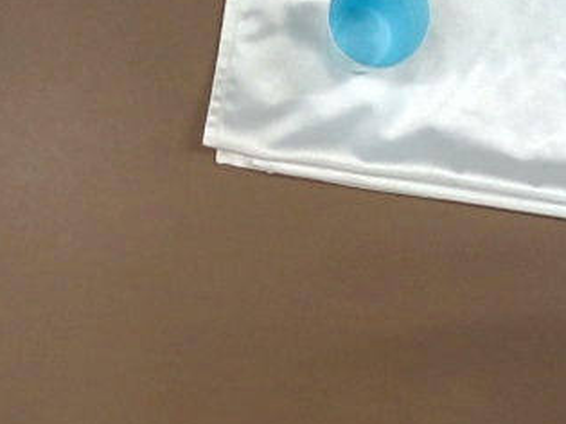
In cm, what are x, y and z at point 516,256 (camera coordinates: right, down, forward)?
(20.6, 4.0, 62.4)

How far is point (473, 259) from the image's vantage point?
62.2 cm

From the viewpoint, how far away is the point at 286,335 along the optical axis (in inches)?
24.23

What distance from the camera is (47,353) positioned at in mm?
604

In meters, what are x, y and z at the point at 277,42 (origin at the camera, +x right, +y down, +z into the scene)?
(-0.005, -0.143, 0.604)

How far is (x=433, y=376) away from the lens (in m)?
0.624

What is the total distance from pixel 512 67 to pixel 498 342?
0.787 ft

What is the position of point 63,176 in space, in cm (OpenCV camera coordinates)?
(-19.1, -3.0, 60.0)

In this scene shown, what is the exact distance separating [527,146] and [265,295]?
0.856 ft

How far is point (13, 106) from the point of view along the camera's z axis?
595mm

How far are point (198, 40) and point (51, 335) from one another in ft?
0.944

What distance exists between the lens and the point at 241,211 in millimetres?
609

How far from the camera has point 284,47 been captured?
0.604 metres

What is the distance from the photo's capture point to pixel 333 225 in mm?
614

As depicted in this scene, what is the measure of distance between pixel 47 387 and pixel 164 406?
107 mm

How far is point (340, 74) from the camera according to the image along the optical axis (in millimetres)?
608

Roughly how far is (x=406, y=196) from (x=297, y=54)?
0.154m

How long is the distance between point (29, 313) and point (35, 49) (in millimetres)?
229
